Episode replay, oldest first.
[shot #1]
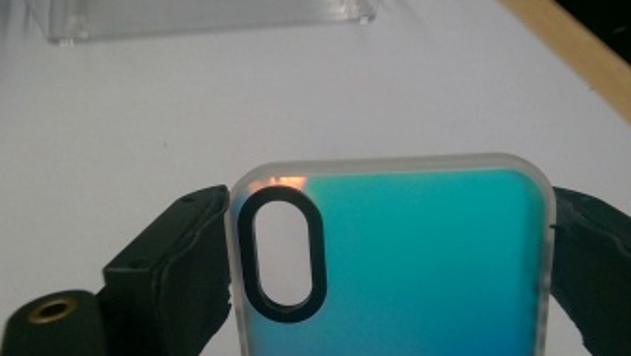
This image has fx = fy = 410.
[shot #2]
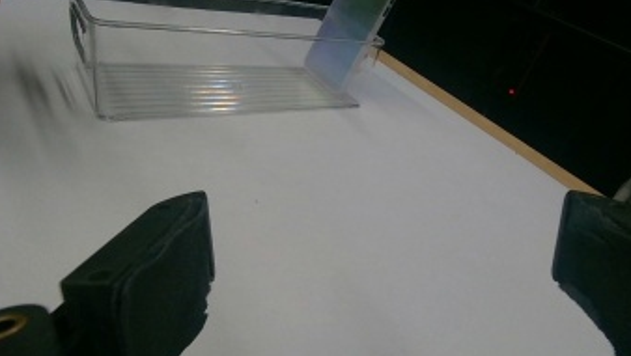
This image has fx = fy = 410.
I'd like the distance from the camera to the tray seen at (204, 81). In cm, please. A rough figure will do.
Roughly 38 cm.
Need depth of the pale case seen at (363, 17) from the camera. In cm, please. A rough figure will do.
Estimated at 41 cm.
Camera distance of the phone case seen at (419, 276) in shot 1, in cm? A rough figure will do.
About 8 cm.
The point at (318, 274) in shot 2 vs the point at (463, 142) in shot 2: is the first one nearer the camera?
Yes.
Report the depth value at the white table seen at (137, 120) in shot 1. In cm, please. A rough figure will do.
The camera is 26 cm from the white table seen at (137, 120) in shot 1.
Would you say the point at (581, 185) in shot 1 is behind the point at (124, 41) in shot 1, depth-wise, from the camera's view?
No.
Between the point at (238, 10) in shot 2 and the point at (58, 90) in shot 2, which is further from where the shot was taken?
That's the point at (238, 10) in shot 2.
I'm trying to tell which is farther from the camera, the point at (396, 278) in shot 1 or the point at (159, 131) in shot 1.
The point at (159, 131) in shot 1 is more distant.
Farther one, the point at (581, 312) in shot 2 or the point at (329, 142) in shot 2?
The point at (329, 142) in shot 2 sits farther back.
